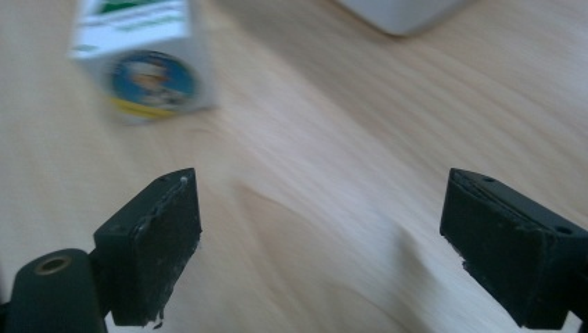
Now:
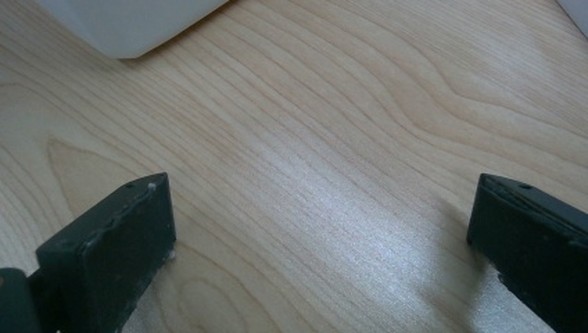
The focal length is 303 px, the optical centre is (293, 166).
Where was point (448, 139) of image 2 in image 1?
out of view
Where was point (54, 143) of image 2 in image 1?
[242, 189]
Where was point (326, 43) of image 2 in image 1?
[476, 114]
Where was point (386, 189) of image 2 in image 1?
hidden
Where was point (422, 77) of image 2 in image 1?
[577, 156]
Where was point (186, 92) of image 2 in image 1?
[350, 152]
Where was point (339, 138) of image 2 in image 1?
hidden
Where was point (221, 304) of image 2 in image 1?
out of view
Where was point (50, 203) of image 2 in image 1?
[246, 244]
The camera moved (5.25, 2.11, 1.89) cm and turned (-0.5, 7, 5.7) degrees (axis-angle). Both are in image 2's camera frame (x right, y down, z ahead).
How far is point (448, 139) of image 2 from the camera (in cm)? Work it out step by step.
Same point in image 1: out of view, so can't triangulate
Depth ~ 11.5 cm
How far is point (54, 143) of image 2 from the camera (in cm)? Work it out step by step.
Same point in image 1: (242, 189)
Lens distortion: small
Without the rotation = (242, 189) rotated by (0.5, -7, -5.7) degrees = (206, 194)
Parallax in x = 206 - 54 = 152 px
Pixels from centre = 206 - 293 = -87 px
Depth = (focal length * move right - pixels from centre * move ahead) / parallax = (303 * 5.25 - (-87) * 1.89) / 152 = (1590.75 - (-164.43)) / 152 = 1755.18 / 152 = 11.5 cm
